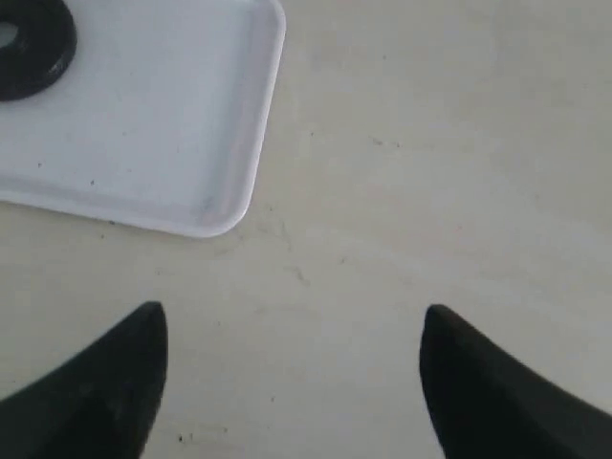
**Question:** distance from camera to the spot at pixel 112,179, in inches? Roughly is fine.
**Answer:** 12 inches, roughly.

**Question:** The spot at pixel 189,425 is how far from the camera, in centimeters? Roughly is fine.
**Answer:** Approximately 28 centimeters.

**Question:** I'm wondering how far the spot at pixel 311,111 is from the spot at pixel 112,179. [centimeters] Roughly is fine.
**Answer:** Roughly 15 centimeters.

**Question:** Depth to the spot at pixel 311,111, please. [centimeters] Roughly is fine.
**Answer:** The depth is 35 centimeters.

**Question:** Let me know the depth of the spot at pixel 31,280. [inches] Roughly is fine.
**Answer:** It's roughly 11 inches from the lens.

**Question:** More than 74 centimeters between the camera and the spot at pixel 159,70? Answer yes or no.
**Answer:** No

